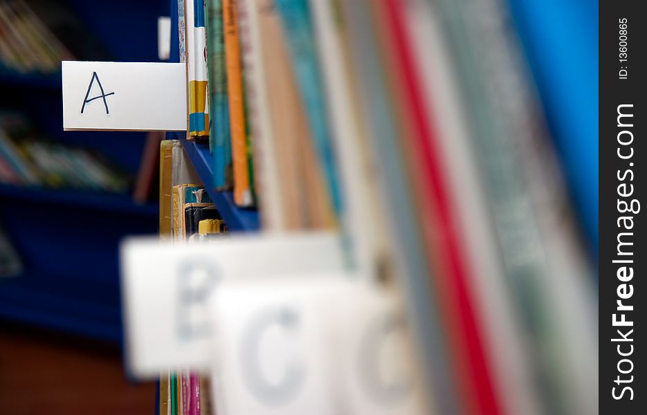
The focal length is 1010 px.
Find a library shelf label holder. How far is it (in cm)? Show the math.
Position in the image: (124, 95)
Opposite edges: (64, 94), (185, 98)
Size in pixels = √((185 − 64)² + (98 − 94)²) = 121 px
Real size ≈ 9.0 cm
Depth = focal length × real size / size in pixels = 1010 × 9.0 / 121 = 75.1 cm
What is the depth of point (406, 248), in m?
0.352
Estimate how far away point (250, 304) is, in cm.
36.7
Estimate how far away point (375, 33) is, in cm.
37.0
